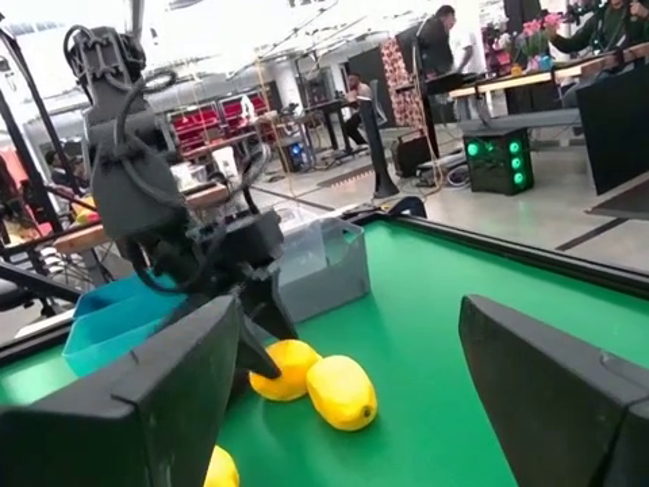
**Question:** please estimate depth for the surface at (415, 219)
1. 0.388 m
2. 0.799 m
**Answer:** 2

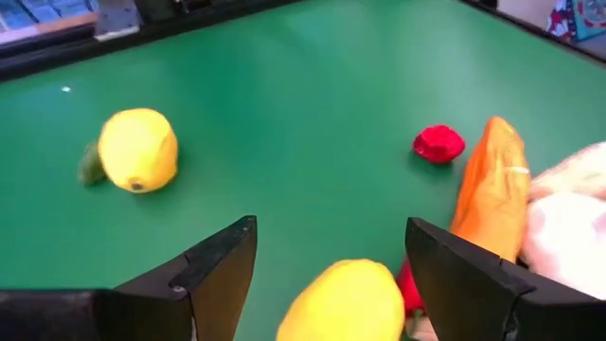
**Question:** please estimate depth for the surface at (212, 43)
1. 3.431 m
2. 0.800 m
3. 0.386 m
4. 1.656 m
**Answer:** 3

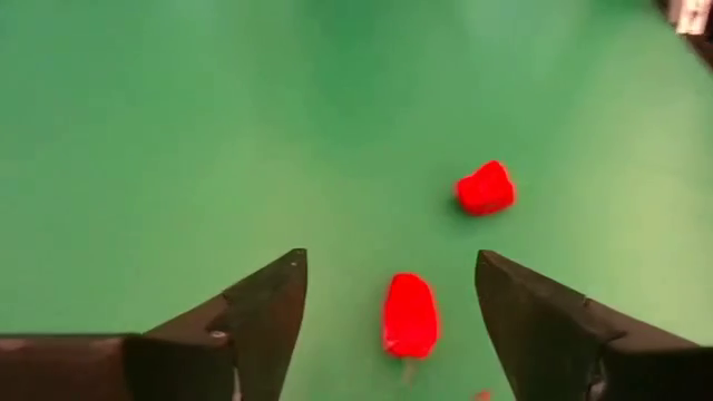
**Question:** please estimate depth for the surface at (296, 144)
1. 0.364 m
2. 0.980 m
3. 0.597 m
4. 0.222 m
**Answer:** 4

